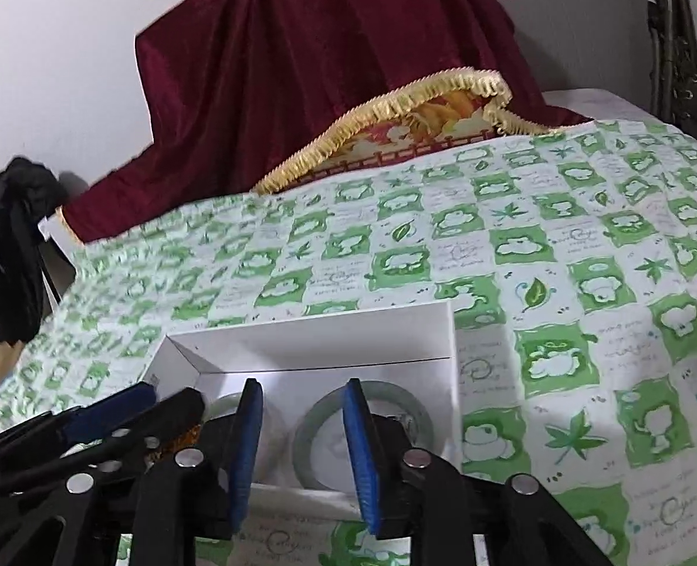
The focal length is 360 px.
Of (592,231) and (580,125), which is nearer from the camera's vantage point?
(592,231)

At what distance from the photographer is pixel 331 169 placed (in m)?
0.442

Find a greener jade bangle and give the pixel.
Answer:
(321,445)

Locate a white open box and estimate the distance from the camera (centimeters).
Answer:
(321,345), 20.3 centimeters

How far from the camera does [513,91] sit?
13.63 inches

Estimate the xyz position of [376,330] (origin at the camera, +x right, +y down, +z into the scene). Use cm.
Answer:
(1.5, 2.5, 18.8)

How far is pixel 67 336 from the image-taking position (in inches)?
14.61

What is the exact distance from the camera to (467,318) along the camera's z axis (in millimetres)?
210

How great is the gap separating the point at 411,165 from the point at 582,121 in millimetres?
258

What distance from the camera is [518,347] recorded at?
183mm

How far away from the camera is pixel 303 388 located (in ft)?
0.690

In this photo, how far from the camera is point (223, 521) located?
0.194 feet

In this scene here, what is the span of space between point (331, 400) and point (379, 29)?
36.4cm

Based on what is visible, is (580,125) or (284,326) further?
(580,125)

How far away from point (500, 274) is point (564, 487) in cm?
14.2

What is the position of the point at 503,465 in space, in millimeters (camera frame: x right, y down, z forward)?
(74, 81, 139)

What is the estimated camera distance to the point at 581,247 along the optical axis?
0.713 ft

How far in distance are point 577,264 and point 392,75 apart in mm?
273

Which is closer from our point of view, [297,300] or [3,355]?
[297,300]
